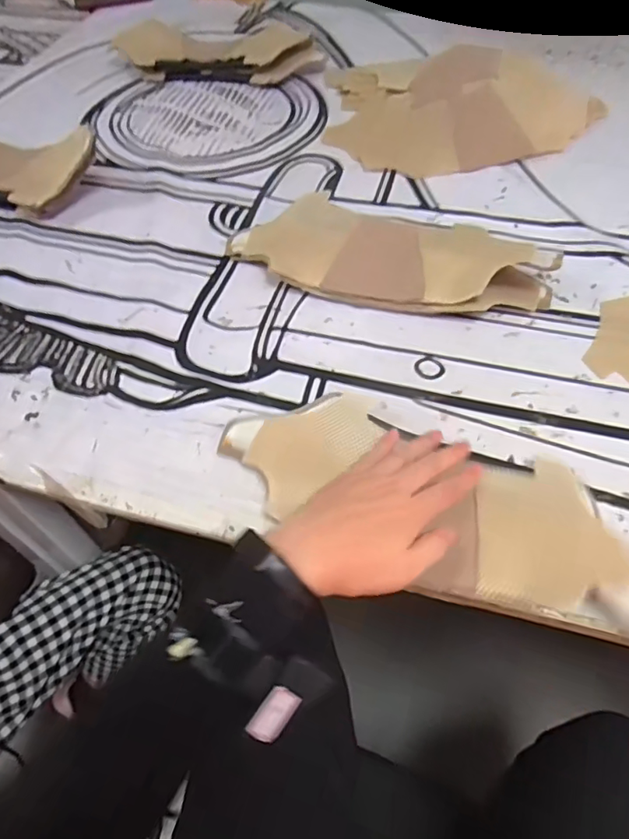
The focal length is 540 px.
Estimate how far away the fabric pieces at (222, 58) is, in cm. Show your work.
Endpoints: (117, 51), (323, 54)
Actual size ≈ 36.9 cm
Size in the image = √((323 - 117)² + (54 - 51)²) = 206 px
Depth = focal length × actual size / size in the image = 540 × 36.9 / 206 = 96.7 cm
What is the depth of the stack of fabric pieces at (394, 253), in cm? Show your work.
Endpoints: (232, 237), (548, 306)
Actual size ≈ 37.1 cm
Size in the image = √((548 - 232)² + (306 - 237)²) = 323 px
Depth = focal length × actual size / size in the image = 540 × 37.1 / 323 = 62.0 cm
